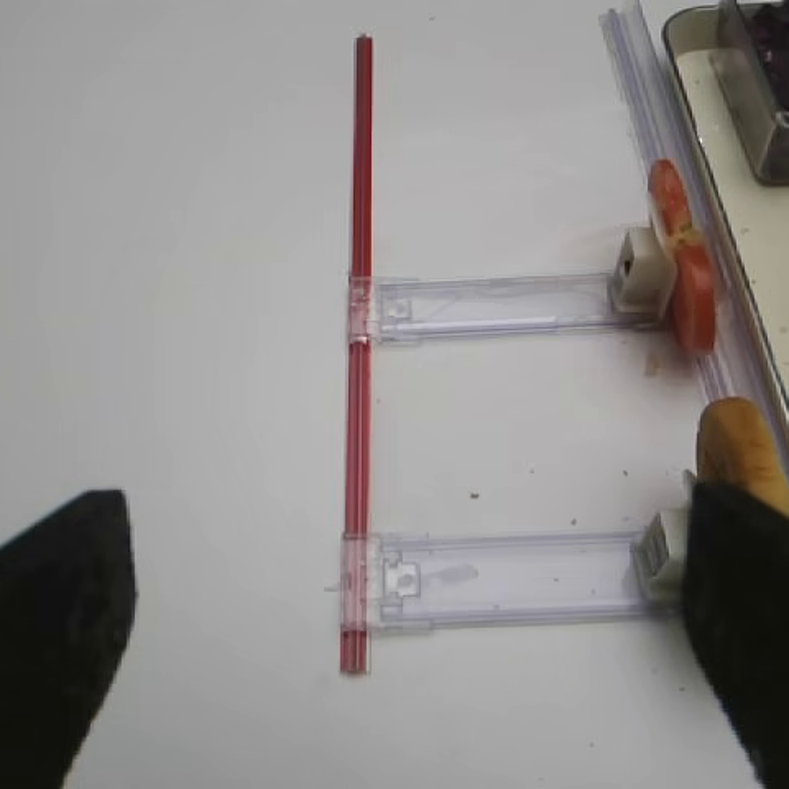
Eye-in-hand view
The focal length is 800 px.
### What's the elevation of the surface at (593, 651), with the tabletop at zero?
About 0 mm.

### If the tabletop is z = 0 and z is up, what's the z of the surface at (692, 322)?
About 44 mm.

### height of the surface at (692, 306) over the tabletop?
About 50 mm.

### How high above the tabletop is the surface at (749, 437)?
About 91 mm.

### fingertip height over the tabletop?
About 209 mm.

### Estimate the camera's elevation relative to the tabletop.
About 326 mm.

